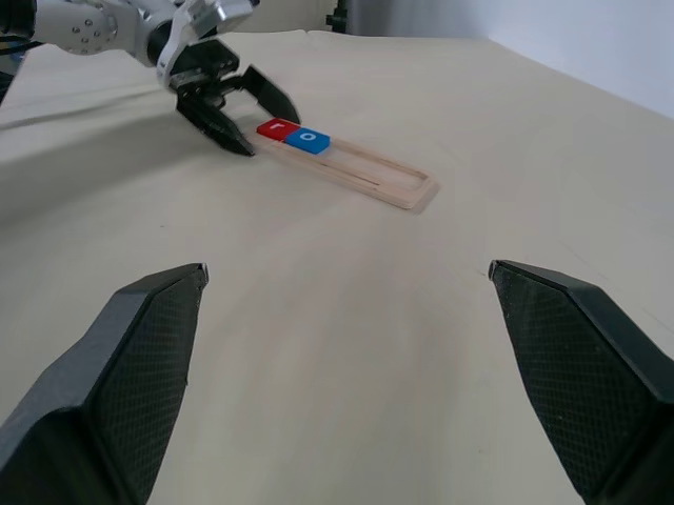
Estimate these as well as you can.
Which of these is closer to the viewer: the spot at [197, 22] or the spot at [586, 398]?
the spot at [586, 398]
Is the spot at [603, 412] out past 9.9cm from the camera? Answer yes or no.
no
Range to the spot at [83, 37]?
36.2cm
